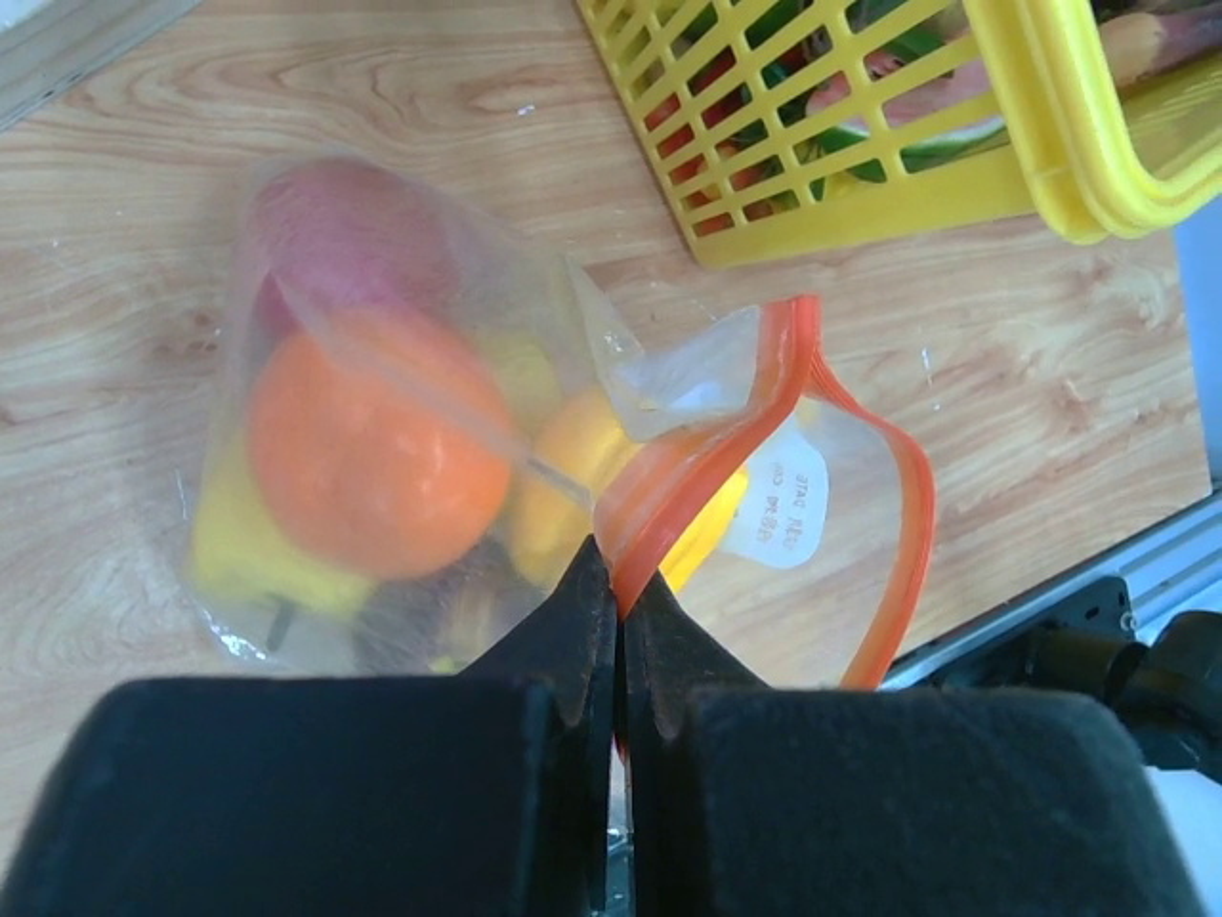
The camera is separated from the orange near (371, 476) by 28 centimeters.
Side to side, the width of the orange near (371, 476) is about 9 centimeters.
